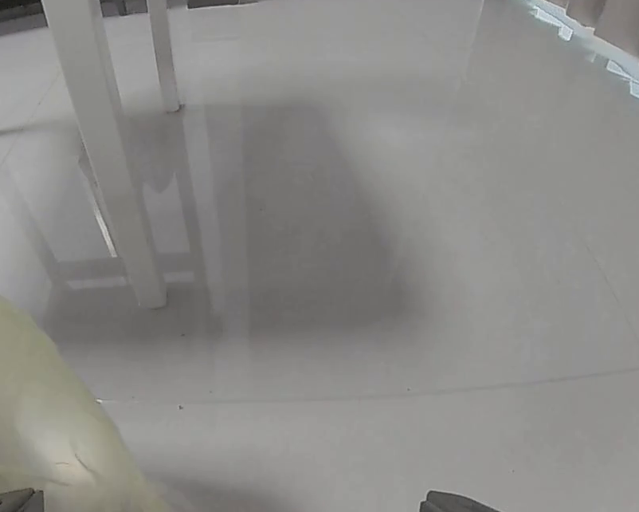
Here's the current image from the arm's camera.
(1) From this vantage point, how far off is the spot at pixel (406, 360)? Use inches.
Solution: approximately 14.3 inches
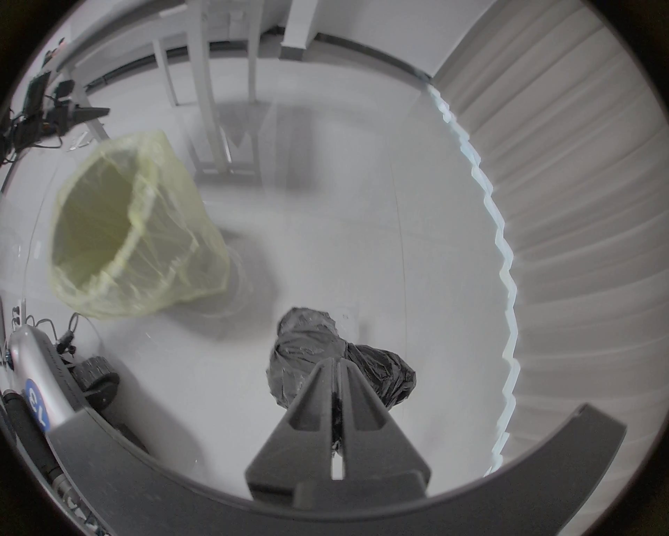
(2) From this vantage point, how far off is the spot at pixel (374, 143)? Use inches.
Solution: approximately 23.2 inches
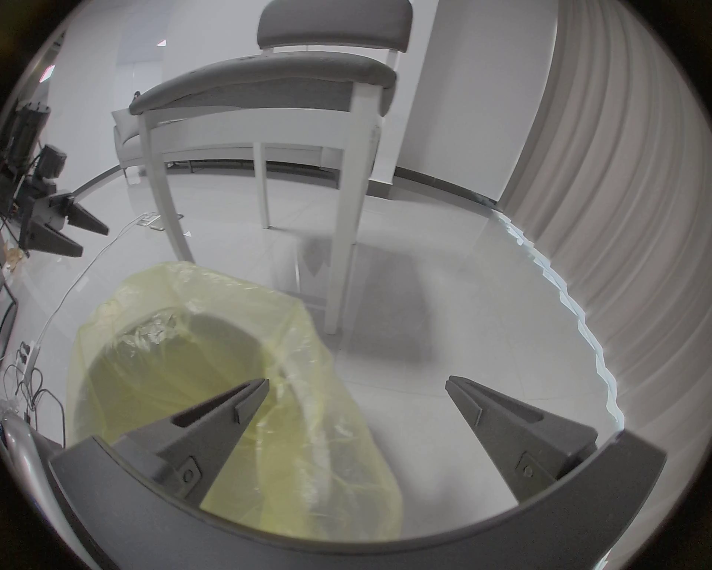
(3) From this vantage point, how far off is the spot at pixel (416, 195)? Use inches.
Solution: approximately 49.9 inches
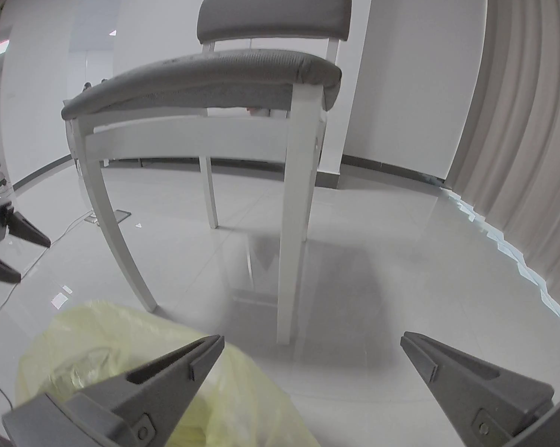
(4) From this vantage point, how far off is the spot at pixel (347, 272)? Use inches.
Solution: approximately 21.2 inches
